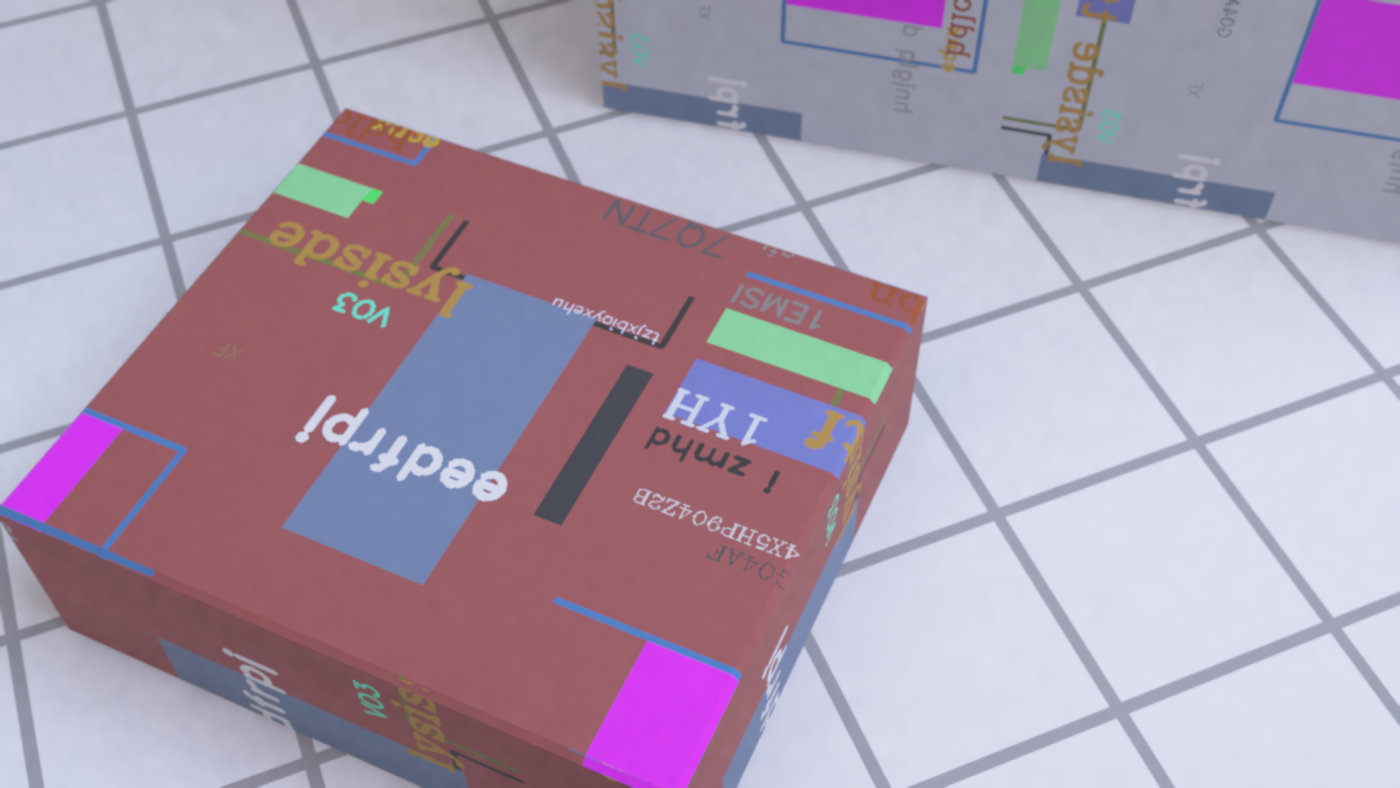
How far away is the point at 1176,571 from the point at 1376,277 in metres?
0.06

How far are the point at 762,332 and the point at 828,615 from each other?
37 millimetres

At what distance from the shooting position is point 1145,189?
9.53 inches

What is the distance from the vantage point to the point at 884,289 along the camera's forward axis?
197 millimetres

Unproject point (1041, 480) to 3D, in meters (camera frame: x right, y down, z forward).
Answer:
(0.045, 0.011, 0.213)

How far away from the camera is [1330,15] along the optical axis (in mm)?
211

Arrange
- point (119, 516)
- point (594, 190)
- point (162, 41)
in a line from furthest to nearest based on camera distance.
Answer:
1. point (162, 41)
2. point (594, 190)
3. point (119, 516)

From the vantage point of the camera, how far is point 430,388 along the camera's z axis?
188mm

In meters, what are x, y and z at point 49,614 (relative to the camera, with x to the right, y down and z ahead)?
(-0.082, 0.028, 0.202)

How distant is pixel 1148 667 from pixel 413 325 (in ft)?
0.32

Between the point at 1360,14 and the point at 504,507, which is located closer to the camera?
the point at 504,507

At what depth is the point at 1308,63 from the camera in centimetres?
21.8

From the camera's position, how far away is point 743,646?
16.7 centimetres

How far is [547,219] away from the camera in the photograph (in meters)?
0.20

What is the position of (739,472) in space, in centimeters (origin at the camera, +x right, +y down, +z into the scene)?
(0.4, 0.9, 18.0)

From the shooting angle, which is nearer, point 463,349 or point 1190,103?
point 463,349

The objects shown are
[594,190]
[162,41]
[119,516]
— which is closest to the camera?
[119,516]

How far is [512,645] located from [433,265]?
55 millimetres

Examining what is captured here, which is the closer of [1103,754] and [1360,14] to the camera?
[1103,754]

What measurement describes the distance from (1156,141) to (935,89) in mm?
33

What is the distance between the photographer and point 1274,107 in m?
0.23

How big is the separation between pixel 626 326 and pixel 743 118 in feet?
0.23

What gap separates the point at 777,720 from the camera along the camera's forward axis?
19.2cm
